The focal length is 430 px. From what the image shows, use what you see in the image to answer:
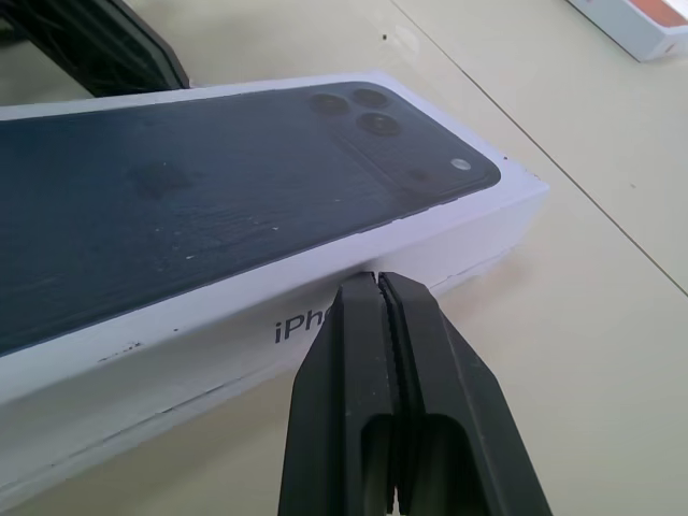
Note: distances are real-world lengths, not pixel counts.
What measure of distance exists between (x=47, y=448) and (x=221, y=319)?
0.141ft

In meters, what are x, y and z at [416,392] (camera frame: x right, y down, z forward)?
(0.011, 0.020, 0.061)

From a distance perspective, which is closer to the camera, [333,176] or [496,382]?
[496,382]

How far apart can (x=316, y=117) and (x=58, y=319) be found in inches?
3.84

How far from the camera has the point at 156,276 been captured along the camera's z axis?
84mm

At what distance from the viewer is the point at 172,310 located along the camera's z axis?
8.0 cm

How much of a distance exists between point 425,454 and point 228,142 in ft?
0.314

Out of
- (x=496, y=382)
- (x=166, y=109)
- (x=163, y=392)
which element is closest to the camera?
(x=496, y=382)

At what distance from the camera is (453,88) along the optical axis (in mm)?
275

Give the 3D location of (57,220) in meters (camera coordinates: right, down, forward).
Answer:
(-0.059, -0.008, 0.088)

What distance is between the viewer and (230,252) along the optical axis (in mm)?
92

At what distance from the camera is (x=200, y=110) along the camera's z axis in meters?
0.128

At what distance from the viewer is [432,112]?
0.165m

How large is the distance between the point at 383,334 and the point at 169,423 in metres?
0.063

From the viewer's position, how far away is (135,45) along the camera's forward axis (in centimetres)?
14.1

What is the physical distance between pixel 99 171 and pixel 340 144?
0.067 meters

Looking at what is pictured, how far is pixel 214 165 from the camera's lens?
0.366 ft

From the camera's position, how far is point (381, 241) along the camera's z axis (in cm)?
10.3

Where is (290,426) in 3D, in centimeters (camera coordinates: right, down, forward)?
(-0.7, 2.4, 6.0)

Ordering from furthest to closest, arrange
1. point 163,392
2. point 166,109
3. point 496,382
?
1. point 166,109
2. point 163,392
3. point 496,382

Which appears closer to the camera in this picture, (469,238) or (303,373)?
(303,373)

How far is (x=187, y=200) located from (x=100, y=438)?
0.181 feet

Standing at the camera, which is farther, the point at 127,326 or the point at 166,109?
the point at 166,109
